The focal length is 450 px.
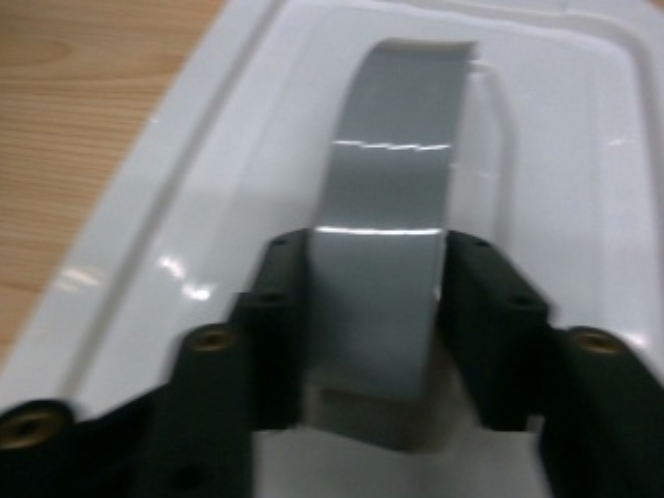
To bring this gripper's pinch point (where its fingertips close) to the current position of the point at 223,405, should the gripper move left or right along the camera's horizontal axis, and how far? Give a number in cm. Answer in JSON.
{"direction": "left", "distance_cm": 2.2}

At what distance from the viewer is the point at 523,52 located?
17.1cm

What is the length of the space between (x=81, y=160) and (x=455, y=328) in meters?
0.128

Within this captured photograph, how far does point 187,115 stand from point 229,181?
3.3 centimetres

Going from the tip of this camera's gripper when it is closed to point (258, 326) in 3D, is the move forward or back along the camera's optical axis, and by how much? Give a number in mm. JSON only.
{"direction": "back", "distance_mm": 41}

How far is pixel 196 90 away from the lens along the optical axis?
16.1 cm

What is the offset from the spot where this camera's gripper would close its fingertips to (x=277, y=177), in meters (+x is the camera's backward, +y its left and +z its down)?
(-0.030, 0.026, -0.029)

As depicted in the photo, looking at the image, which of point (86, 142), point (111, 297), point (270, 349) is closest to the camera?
point (270, 349)

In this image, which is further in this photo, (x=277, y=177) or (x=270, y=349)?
(x=277, y=177)

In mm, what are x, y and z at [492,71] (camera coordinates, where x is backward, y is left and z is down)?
(-166, -59, -66)

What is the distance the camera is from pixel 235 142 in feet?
0.491

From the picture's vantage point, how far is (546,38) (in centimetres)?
17.6

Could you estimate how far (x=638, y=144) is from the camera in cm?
14.9

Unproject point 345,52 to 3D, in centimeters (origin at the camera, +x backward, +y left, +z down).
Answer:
(-17.1, -0.5, -7.5)

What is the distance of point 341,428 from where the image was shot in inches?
4.12

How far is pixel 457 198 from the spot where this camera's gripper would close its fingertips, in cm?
4.6

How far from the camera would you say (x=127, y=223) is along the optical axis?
13.4 centimetres

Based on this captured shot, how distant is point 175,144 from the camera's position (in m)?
0.149

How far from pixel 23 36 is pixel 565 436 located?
220 mm

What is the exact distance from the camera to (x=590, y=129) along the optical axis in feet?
0.500

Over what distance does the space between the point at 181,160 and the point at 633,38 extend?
0.178 m

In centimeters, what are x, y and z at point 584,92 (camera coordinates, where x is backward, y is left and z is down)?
(-16.1, -9.1, -5.6)

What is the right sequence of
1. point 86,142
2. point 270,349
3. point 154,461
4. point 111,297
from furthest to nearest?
point 86,142 > point 111,297 > point 270,349 > point 154,461

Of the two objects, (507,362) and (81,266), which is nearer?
(507,362)

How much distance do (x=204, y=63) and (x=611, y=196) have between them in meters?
0.147

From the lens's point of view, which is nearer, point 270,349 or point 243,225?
point 270,349

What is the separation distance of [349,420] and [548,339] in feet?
0.164
